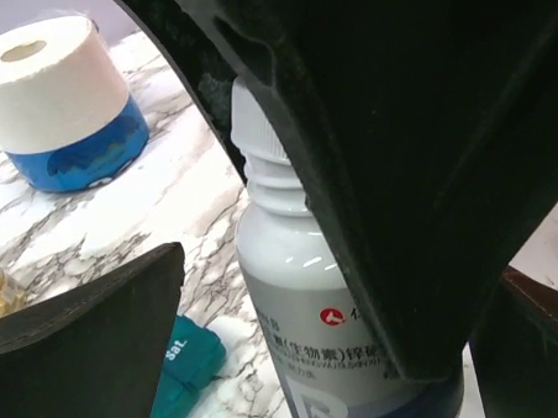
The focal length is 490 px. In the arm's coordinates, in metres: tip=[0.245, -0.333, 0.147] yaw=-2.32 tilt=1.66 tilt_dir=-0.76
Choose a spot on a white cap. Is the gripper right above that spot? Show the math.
White cap: pixel (253, 136)
Where the gripper would land: (377, 416)
Gap right in the picture: about 0.002 m
Gap up in the picture: about -0.017 m (as if seen from straight overhead; perspective puts the point's pixel above the landing spot)
Picture right, in the arm's axes = (cos(yaw), sin(yaw)) = (cos(-2.32), sin(-2.32)) = (-0.681, -0.732)
Picture up, in the arm's axes = (-sin(yaw), cos(yaw)) = (0.732, -0.681)
Move = gap right * picture right + gap up * picture up = 0.002 * (-0.681, -0.732) + (-0.017) * (0.732, -0.681) = (-0.014, 0.010) m
Goal = tip + move = (0.245, -0.333) + (-0.014, 0.010) = (0.231, -0.323) m
Length of the move = sqrt((-0.014)^2 + 0.010^2) = 0.017 m
Lined up (within 0.02 m)? 0.017 < 0.02, so yes
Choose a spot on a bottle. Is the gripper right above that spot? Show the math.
Bottle: pixel (366, 417)
Where the gripper would land: (377, 416)
Gap right in the picture: about 0.014 m (as if seen from straight overhead; perspective puts the point's pixel left of the landing spot)
Gap up in the picture: about -0.050 m
Picture right, in the arm's axes = (cos(yaw), sin(yaw)) = (cos(-2.32), sin(-2.32)) = (-0.681, -0.732)
Picture up, in the arm's axes = (-sin(yaw), cos(yaw)) = (0.732, -0.681)
Move = gap right * picture right + gap up * picture up = 0.014 * (-0.681, -0.732) + (-0.050) * (0.732, -0.681) = (-0.046, 0.024) m
Goal = tip + move = (0.245, -0.333) + (-0.046, 0.024) = (0.199, -0.309) m
Length of the move = sqrt((-0.046)^2 + 0.024^2) = 0.052 m
Lined up (within 0.02 m)? 0.052 >= 0.02, so no
